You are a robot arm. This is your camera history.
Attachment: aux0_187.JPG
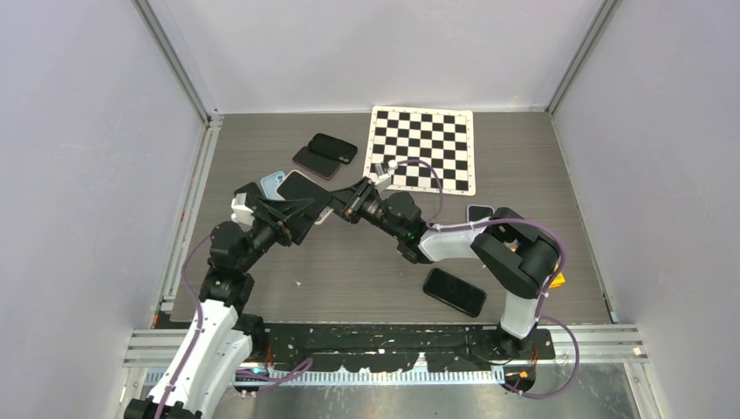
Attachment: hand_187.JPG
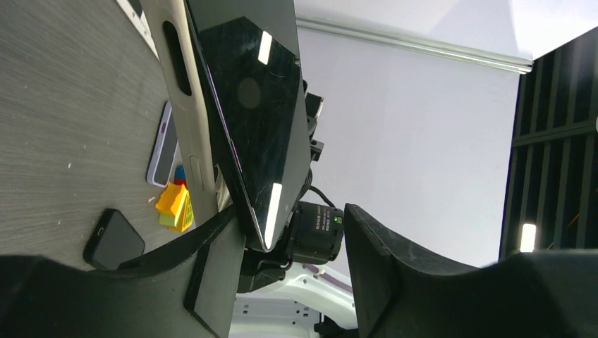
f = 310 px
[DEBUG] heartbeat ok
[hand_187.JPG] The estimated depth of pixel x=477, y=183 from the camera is 37 inches.
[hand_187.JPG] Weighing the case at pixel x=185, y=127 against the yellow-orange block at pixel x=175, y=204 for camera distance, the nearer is the case.
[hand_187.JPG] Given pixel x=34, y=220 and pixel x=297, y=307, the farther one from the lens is pixel x=297, y=307.
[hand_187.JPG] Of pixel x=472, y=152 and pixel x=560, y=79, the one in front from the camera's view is pixel x=472, y=152.
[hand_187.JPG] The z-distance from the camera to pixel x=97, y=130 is 14 inches.
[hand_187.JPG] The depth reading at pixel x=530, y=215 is 90 inches.
